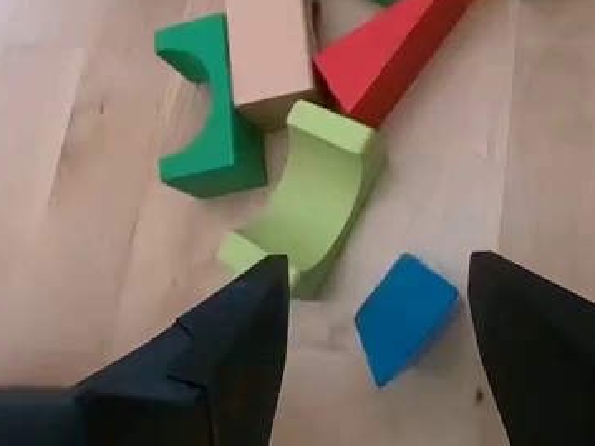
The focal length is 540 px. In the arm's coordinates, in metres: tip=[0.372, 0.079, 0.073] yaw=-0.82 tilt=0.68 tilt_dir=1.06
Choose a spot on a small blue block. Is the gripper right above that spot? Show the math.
Small blue block: pixel (405, 314)
Where the gripper would land: (409, 308)
Gap right in the image ≈ -0.001 m
Gap up in the image ≈ -0.001 m
Image right, in the arm's axes = (cos(yaw), sin(yaw)) = (cos(-0.82), sin(-0.82)) = (0.682, -0.731)
Image up, in the arm's axes = (-sin(yaw), cos(yaw)) = (0.731, 0.682)
Move = gap right * image right + gap up * image up = -0.001 * (0.682, -0.731) + (-0.001) * (0.731, 0.682) = (-0.001, 0.000) m
Goal = tip + move = (0.372, 0.079) + (-0.001, 0.000) = (0.371, 0.079) m
Distance to move = sqrt((-0.001)^2 + 0.000^2) = 0.001 m
Lined up (within 0.02 m)? 0.001 < 0.02, so yes
